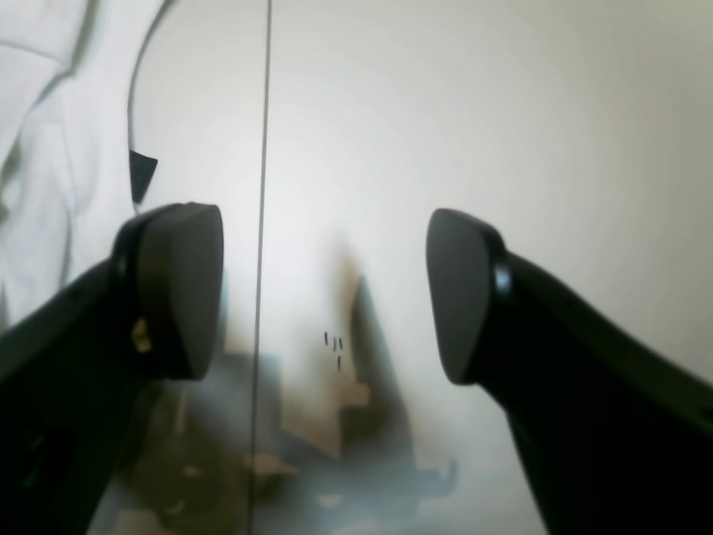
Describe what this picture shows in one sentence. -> Two dark gripper fingers are open over a smooth, pale, shiny surface with a thin dark line running along it, and white fabric lies at the upper left.
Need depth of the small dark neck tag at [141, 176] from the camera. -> 15.6 centimeters
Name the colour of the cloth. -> White
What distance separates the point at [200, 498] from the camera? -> 17.2 centimeters
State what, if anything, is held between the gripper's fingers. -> Nothing is held between the gripper's fingers.
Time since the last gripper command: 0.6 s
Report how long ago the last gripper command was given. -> The last gripper command was given 0.6 s ago.
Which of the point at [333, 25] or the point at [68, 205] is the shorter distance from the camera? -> The point at [68, 205]
